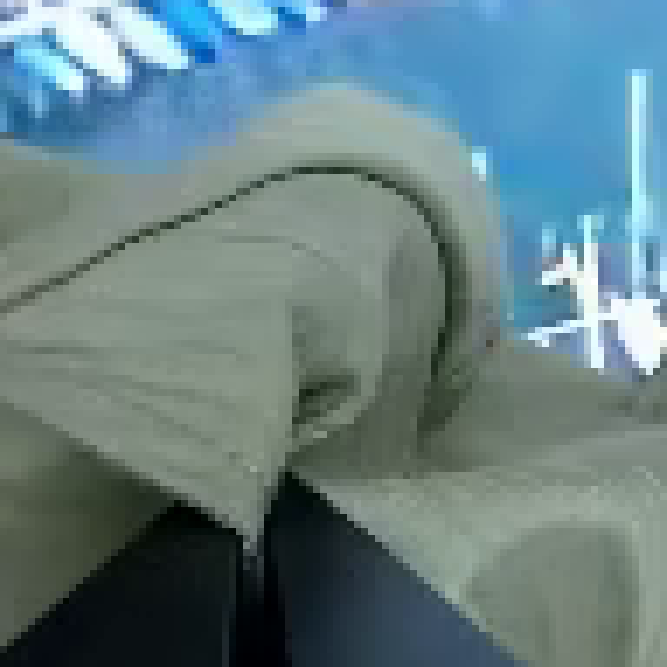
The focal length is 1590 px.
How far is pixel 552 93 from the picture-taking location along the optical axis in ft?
1.139

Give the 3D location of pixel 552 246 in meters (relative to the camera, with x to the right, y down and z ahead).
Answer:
(0.048, -0.019, 0.351)

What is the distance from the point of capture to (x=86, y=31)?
0.352 m

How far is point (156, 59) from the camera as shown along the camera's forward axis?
0.351m

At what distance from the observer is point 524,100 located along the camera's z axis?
348mm

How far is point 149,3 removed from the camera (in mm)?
350

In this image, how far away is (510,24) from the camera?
0.346 meters

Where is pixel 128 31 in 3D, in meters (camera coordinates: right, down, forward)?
(-0.045, -0.067, 0.351)

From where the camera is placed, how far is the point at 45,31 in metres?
0.352

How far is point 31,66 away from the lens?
0.353 meters

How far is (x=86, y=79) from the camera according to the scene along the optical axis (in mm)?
353

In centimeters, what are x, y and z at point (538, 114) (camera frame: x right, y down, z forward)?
(4.4, -4.7, 34.8)
